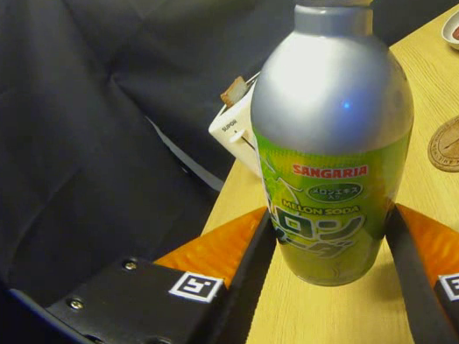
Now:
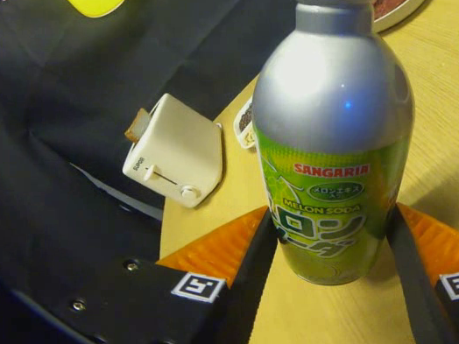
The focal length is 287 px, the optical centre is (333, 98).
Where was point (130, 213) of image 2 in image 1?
[190, 177]
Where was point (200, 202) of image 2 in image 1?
hidden
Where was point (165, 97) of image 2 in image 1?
hidden
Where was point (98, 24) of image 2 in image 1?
out of view
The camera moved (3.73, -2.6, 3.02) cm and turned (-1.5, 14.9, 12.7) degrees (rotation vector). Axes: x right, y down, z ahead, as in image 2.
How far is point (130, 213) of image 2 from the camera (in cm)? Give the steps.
Match in image 1: (190, 177)
Lens distortion: too large to triangulate
Depth by eye ≈ 67.2 cm
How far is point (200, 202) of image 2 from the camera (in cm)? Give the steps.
Match in image 1: hidden, so can't triangulate
Depth by eye ≈ 42.5 cm
